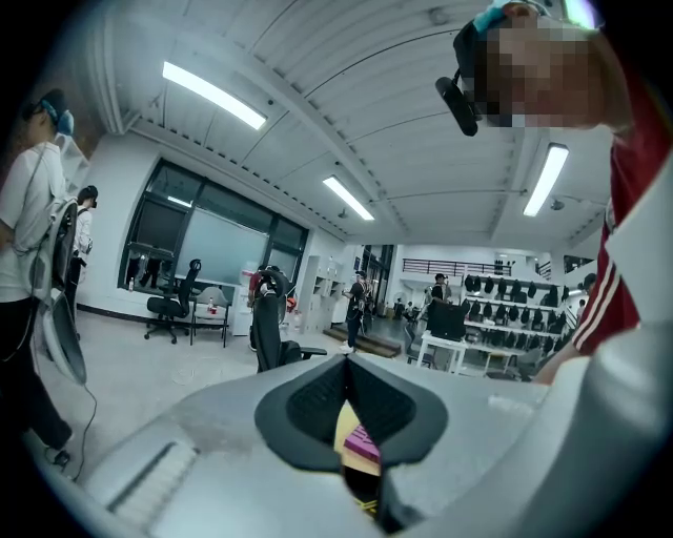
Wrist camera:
The distance of the surface at column 216, row 304 from the surface at column 487, row 295 is about 4.32 m.
Measured in 3D, the distance from the surface at column 208, row 195 to the surface at column 305, row 317 is 3.13 m.
Of the pair the surface at column 305, row 317 and the surface at column 216, row 304, the one farther out is the surface at column 305, row 317.
Between the surface at column 467, row 234 and the surface at column 322, row 302, the distance is 3.58 m.
Measured from the camera, the closer of the surface at column 487, row 295 and the surface at column 320, row 252 is the surface at column 487, row 295.
Seen from the camera, the surface at column 467, row 234 lies at a depth of 2.80 m.
Measured from the camera, the surface at column 322, row 302 is 3.69 m away.
The estimated depth of the surface at column 208, row 195 from the camera is 2.25 m.
